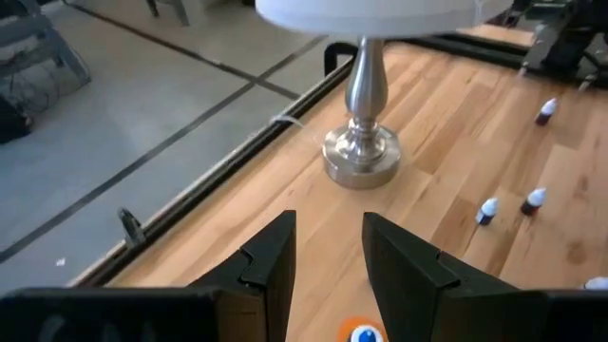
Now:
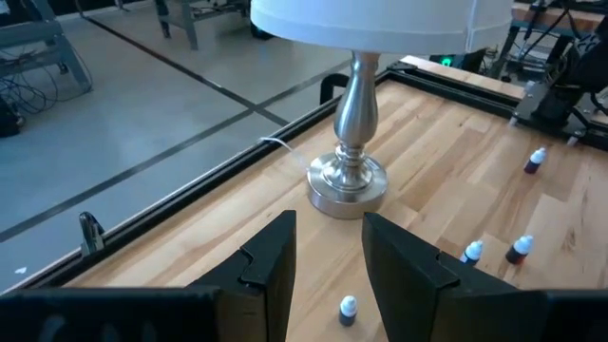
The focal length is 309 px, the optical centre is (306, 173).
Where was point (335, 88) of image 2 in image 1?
[339, 56]
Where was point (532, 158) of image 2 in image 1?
[543, 109]
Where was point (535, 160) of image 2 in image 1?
[546, 111]
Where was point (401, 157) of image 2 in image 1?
[411, 121]
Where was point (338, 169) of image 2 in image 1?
[353, 142]
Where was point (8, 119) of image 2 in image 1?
[15, 120]
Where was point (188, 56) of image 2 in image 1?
[180, 33]
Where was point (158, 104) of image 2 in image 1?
[158, 87]
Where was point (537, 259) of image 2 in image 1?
[550, 210]
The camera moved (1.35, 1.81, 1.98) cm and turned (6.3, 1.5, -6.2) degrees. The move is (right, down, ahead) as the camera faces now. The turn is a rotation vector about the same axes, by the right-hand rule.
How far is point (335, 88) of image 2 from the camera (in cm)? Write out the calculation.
In image 1: (339, 56)
Lens distortion: small
Without the rotation = (339, 56) rotated by (-6.3, -1.5, 6.2) degrees = (340, 97)
Disparity in y = 97 - 88 = 9 px, too small to triangulate
Estimated depth ≈ 78.4 cm
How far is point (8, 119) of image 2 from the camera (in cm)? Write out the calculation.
In image 1: (15, 120)
Lens distortion: small
Without the rotation = (15, 120) rotated by (-6.3, -1.5, 6.2) degrees = (11, 122)
Disparity in x = 11 - 8 = 3 px, too small to triangulate
Estimated depth ≈ 228.9 cm
